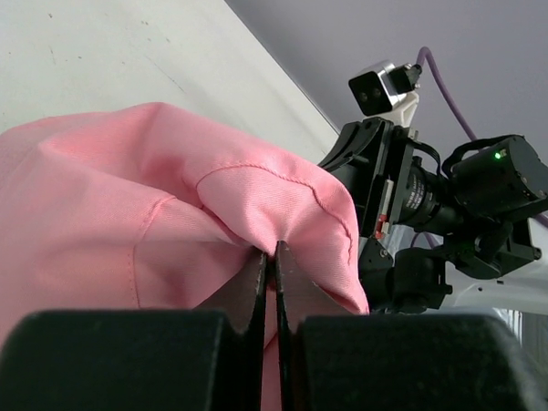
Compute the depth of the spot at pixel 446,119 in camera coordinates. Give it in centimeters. 66.4
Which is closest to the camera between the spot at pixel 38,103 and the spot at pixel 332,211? spot at pixel 332,211
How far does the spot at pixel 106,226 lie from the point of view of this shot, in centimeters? 14.7
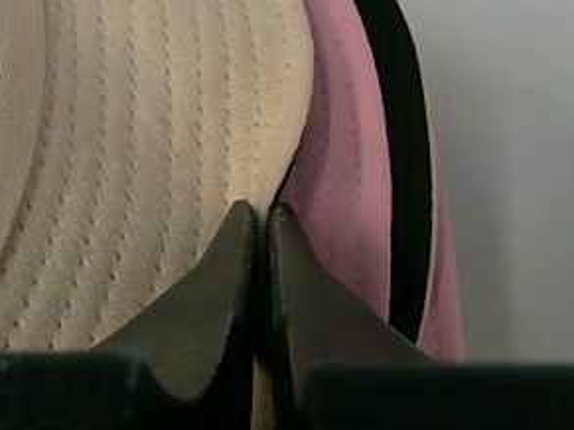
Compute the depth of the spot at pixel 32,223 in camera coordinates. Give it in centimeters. 14.8
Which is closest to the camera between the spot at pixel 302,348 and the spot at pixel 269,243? spot at pixel 302,348
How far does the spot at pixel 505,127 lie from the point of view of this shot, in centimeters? 29.6
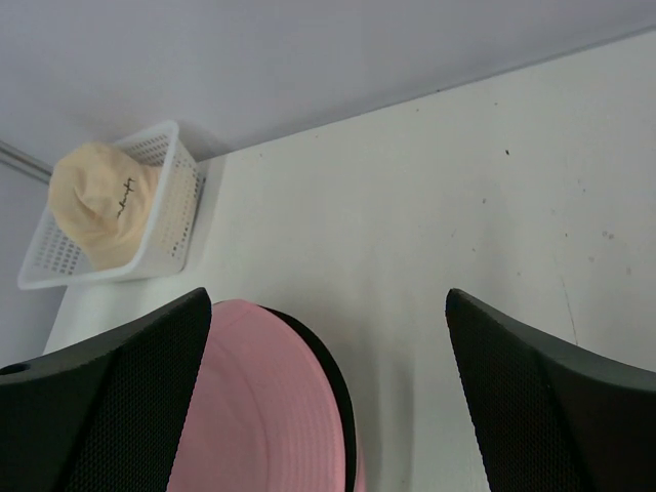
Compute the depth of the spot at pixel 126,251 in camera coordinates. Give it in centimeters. 64.8
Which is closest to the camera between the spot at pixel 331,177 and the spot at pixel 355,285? spot at pixel 355,285
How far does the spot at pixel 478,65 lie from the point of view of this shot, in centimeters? 49.9
